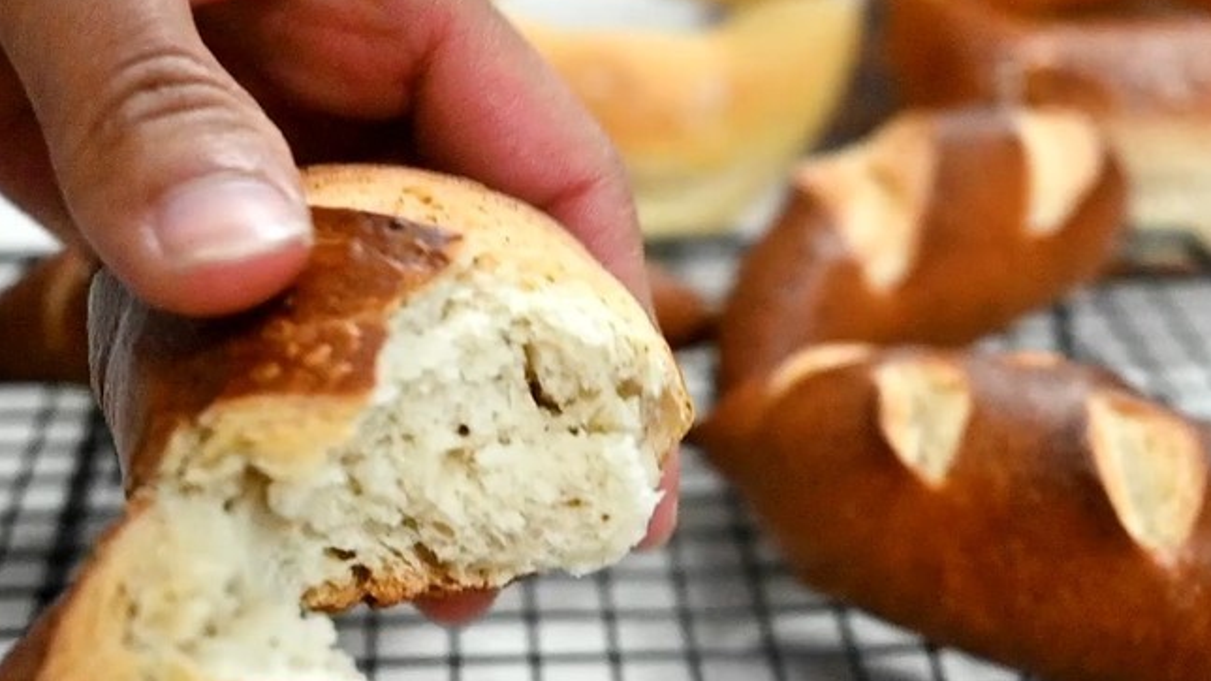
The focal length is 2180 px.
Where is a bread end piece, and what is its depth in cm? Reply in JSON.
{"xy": [408, 395], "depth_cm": 21.0}
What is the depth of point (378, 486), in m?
0.21
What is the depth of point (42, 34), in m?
0.21
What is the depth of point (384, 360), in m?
0.20
